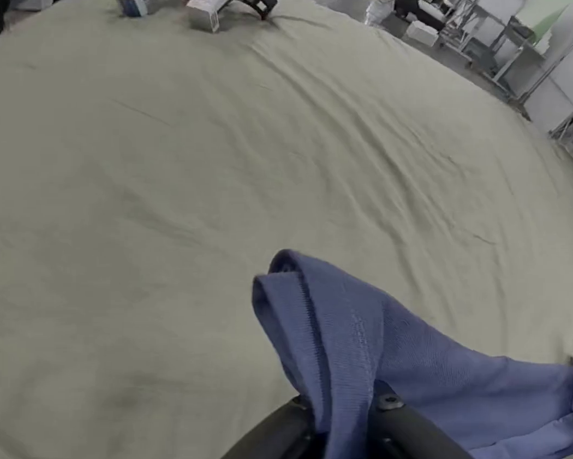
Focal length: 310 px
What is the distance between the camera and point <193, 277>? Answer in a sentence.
It's about 23.0 centimetres away.
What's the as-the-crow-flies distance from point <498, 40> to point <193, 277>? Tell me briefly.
Straight line: 495.9 centimetres.
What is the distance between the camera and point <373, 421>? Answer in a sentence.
It's 7.4 centimetres away.
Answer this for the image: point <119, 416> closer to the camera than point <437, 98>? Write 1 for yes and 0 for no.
1
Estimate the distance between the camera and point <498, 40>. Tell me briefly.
Approximately 312.3 centimetres.
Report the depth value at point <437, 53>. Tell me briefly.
About 268.7 centimetres.
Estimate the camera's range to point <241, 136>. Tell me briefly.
Somewhere near 33.0 centimetres.
